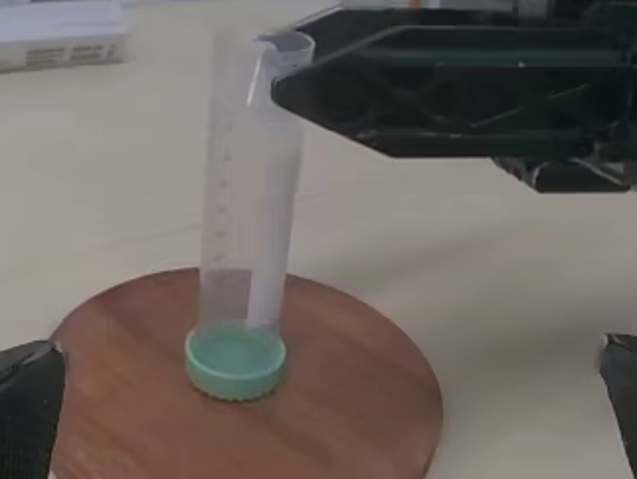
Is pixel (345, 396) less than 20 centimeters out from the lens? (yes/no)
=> no
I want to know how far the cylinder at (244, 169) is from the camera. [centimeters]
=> 21.8 centimeters
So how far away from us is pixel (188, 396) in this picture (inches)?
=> 10.0 inches
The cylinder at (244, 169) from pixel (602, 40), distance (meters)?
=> 0.096 meters
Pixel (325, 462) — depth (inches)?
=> 9.3 inches
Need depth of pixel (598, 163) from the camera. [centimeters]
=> 20.5 centimeters
